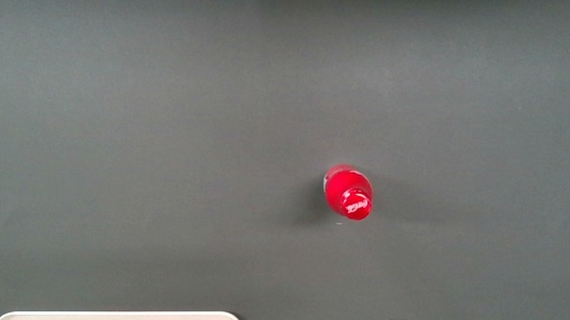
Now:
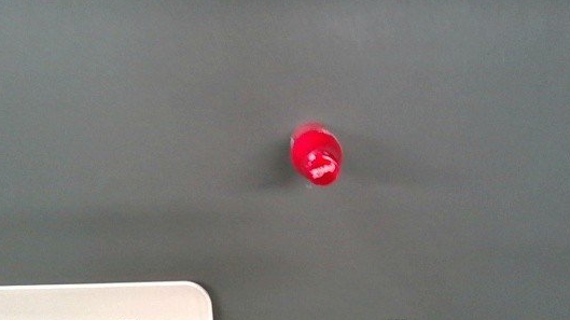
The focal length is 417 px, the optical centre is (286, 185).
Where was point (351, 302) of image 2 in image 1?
out of view
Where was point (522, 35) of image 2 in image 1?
[536, 85]
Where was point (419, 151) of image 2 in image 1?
[443, 191]
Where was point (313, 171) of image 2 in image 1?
[347, 207]
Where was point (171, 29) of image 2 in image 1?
[218, 80]
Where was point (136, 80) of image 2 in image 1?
[184, 124]
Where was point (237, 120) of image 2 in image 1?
[274, 161]
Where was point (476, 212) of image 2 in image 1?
[499, 250]
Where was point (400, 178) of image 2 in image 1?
[425, 216]
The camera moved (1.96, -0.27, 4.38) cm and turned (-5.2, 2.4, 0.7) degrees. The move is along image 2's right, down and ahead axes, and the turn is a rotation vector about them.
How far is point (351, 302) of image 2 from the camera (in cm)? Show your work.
In image 1: out of view, so can't triangulate
Depth ≈ 56.9 cm
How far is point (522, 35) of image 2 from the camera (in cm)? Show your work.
In image 1: (536, 85)
Lens distortion: small
Corrected for the turn = (536, 85) rotated by (5.2, -2.4, -0.7) degrees = (518, 44)
Disparity in y = 44 - 35 = 9 px, too small to triangulate
Depth ≈ 49.9 cm
